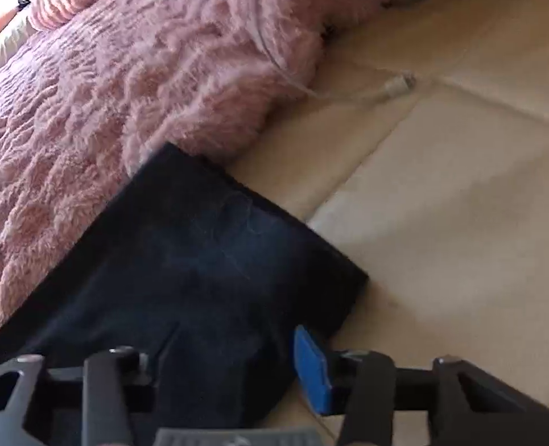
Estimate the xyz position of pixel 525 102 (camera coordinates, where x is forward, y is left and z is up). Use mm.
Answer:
(211, -149, 71)

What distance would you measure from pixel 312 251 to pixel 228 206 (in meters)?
0.073

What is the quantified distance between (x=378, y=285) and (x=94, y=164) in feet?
0.916

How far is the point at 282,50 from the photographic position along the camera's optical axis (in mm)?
291

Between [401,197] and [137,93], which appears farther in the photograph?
[137,93]

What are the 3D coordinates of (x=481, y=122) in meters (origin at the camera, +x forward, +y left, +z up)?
(0.220, -0.120, 0.058)

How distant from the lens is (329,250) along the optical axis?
0.193m

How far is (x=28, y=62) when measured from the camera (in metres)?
1.183

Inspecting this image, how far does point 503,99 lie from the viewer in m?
0.220

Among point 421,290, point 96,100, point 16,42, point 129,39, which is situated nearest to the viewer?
point 421,290

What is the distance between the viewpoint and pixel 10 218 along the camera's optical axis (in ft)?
1.152

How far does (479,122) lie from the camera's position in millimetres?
221

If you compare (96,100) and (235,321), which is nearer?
(235,321)

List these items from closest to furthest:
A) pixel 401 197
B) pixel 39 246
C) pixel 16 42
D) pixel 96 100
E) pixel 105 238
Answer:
pixel 401 197 < pixel 105 238 < pixel 39 246 < pixel 96 100 < pixel 16 42

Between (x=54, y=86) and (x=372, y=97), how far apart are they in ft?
1.952

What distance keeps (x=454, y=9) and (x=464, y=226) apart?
213 millimetres

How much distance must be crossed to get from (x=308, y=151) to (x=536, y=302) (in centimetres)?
17.1

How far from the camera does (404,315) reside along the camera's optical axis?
0.181 m

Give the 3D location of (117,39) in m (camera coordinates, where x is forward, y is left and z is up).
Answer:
(0.578, 0.237, 0.286)

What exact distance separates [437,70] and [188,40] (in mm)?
231

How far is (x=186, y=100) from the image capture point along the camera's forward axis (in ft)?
1.036

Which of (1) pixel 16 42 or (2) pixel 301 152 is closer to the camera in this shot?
(2) pixel 301 152

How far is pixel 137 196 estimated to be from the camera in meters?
0.275
